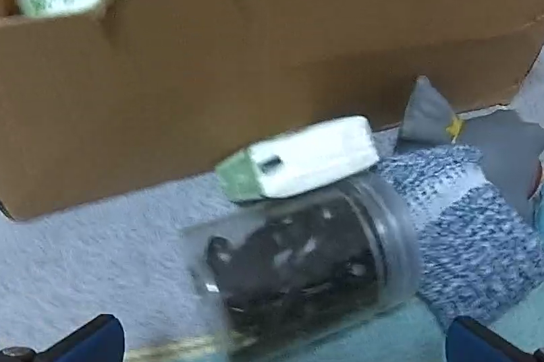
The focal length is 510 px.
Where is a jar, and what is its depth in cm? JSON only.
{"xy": [304, 266], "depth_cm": 16.0}
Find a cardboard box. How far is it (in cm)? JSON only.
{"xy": [135, 93], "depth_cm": 17.0}
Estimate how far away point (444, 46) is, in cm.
21.0
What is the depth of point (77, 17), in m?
0.135
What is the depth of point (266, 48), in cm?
17.5
